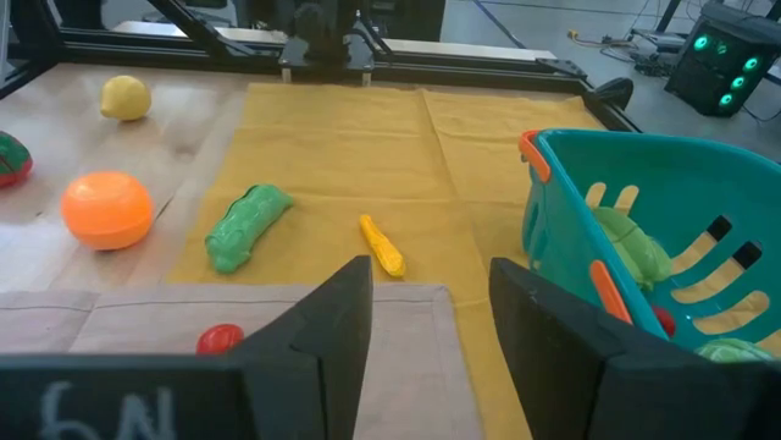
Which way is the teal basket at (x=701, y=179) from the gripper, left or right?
Should be right.
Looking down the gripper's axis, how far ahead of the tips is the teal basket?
Roughly 18.5 centimeters.
